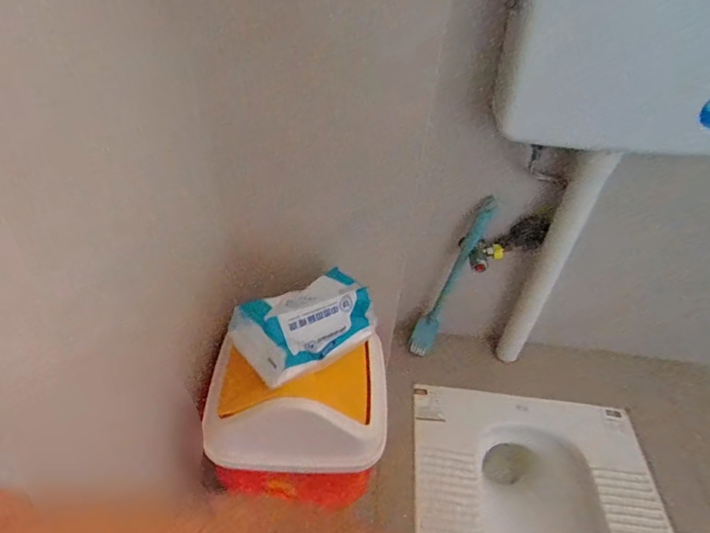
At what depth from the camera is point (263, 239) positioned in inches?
42.21

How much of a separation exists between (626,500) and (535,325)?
1.215 ft

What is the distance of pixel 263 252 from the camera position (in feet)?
3.518

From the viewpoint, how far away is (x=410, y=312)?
3.466ft

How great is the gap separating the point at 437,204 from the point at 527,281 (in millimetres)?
266

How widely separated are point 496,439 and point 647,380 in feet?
1.135

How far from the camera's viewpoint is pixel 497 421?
1012 millimetres

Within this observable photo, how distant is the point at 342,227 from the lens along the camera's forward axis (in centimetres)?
106.1

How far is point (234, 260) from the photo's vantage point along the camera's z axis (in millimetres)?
1060

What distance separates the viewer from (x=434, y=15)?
0.776m

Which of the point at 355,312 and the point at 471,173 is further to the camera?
the point at 471,173

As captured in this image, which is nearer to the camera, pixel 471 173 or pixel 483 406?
pixel 471 173

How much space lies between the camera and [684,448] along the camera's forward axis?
1016 mm

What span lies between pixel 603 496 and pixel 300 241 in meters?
0.789

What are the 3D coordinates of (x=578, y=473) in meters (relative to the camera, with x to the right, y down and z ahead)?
(0.451, 0.419, 0.934)

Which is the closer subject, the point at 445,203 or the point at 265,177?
the point at 445,203

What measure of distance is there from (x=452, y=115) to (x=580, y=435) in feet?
2.234

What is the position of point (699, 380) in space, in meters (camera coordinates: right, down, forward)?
(0.679, 0.224, 0.911)

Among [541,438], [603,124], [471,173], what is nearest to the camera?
[603,124]

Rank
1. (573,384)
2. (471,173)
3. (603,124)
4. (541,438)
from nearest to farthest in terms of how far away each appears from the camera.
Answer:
(603,124) < (471,173) < (541,438) < (573,384)

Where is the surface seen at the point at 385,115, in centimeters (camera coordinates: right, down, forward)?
(6.0, -30.2, 92.6)

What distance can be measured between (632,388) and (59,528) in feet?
3.853

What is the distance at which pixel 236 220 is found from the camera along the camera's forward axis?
1045mm
